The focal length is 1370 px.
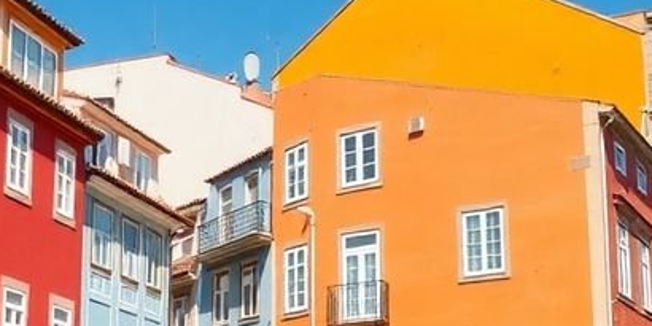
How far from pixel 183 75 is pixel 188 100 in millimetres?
915

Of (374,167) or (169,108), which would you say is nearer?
(374,167)

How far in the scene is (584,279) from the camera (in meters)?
29.2

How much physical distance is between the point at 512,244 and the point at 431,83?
4.55 m

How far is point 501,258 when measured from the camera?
30.1m

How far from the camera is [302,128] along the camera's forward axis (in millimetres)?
33748

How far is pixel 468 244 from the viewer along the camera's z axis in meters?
30.6

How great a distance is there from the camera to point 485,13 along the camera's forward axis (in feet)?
109

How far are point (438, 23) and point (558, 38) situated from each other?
9.58ft

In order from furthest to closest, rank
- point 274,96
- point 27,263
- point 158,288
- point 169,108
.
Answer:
point 169,108 → point 274,96 → point 158,288 → point 27,263

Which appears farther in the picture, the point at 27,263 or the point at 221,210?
the point at 221,210

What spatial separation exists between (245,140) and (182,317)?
7400mm

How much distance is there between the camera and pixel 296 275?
33.0 meters

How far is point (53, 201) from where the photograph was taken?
24.1 metres

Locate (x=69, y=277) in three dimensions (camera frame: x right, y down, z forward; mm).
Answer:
(-4642, 2066, 24532)

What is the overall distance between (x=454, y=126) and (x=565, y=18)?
14.5 ft

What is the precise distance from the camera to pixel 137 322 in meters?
27.9

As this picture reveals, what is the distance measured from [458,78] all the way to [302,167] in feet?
14.2

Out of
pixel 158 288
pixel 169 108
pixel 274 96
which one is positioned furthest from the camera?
pixel 169 108

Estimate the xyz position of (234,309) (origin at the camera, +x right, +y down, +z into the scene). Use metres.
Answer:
(-2.39, 3.83, 35.70)

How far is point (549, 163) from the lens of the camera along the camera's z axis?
30.1 m

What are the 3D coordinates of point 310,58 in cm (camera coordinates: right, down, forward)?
(-39, -269, 3547)
